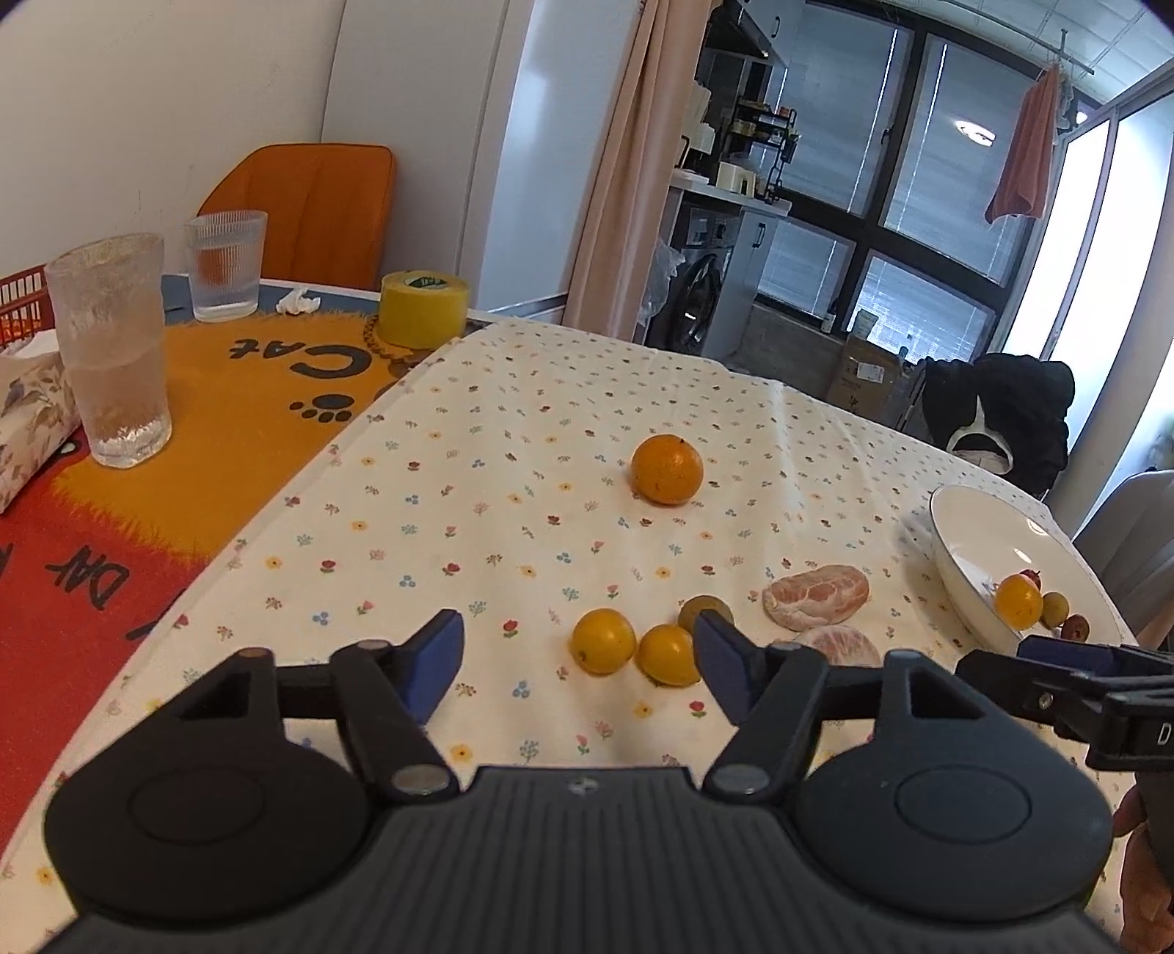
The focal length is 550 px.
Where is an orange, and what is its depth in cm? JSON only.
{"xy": [666, 465], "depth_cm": 30.6}
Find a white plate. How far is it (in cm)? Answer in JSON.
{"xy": [984, 541], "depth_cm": 34.9}
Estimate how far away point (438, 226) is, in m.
0.89
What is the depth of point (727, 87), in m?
2.17
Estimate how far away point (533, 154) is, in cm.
85.2
